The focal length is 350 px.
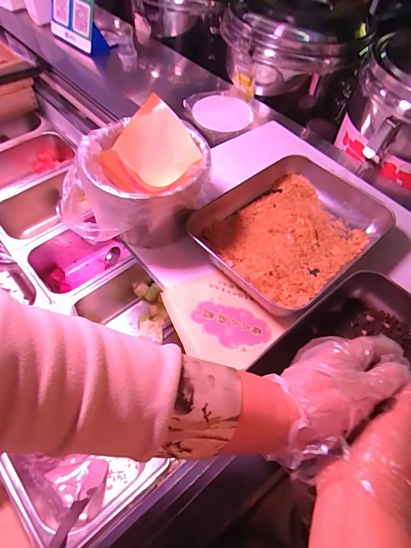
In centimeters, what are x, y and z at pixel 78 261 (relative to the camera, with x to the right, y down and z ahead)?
(-28.4, -2.8, 77.7)

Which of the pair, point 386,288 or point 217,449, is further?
point 386,288

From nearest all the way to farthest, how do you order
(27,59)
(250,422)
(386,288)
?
(250,422)
(386,288)
(27,59)

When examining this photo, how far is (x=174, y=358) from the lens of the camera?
9.90 inches

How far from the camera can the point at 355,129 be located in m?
0.685

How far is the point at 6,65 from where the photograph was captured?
2.758ft

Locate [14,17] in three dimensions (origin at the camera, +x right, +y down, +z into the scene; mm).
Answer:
(-496, -663, 912)

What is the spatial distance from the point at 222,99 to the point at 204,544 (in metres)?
0.770

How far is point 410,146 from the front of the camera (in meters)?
0.610

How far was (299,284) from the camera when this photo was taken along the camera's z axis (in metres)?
0.458

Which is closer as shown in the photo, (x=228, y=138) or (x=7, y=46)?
(x=228, y=138)

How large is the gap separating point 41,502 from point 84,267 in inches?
17.30

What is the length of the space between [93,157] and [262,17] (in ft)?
1.868

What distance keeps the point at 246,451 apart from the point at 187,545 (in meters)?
0.300

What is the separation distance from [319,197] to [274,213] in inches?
3.41

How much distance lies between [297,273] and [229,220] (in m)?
0.129

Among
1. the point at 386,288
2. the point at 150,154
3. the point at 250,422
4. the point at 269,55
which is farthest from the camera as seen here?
the point at 269,55

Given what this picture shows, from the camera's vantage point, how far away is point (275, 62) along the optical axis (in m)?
0.750

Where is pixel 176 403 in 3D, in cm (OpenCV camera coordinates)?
(-2.0, 8.7, 23.4)

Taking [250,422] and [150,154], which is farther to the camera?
[150,154]

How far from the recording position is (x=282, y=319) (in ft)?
1.424

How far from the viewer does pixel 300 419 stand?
9.95 inches

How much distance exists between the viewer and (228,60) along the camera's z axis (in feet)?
2.737
